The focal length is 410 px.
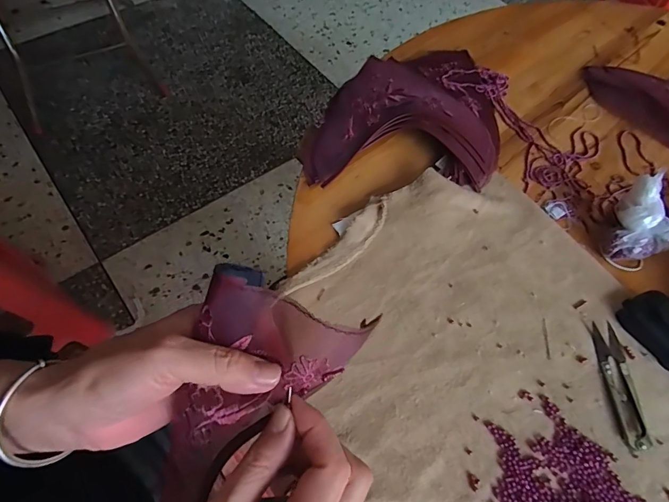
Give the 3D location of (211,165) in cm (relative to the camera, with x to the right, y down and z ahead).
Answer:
(-41.7, -28.9, 138.9)

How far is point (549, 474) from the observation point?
0.313m

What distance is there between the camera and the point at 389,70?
521mm

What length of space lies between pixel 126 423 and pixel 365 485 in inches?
5.21

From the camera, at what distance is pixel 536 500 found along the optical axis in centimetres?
30.5

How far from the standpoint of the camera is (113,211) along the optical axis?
1272 mm

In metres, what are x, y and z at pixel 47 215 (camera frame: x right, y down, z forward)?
(-0.877, -0.108, 1.252)

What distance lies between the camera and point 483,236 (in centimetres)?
41.5

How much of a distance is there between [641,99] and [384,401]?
0.523m

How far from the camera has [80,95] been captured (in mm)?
1465

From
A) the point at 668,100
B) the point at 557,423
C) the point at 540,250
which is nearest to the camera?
the point at 557,423

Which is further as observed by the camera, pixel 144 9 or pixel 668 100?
pixel 144 9

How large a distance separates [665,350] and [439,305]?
196mm

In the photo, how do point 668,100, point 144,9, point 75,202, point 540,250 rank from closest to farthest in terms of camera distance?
point 540,250
point 668,100
point 75,202
point 144,9

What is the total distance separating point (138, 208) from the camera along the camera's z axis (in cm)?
129.0

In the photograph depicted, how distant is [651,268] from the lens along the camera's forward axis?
422mm

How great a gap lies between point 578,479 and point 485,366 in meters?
0.102

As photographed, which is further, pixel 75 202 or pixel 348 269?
pixel 75 202

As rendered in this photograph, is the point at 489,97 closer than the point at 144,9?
Yes

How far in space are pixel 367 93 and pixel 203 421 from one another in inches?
16.17

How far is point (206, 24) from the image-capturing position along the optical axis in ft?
5.888

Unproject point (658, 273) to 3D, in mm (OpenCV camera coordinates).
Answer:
(330, 23, 418)

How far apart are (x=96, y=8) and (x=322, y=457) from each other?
2.143m
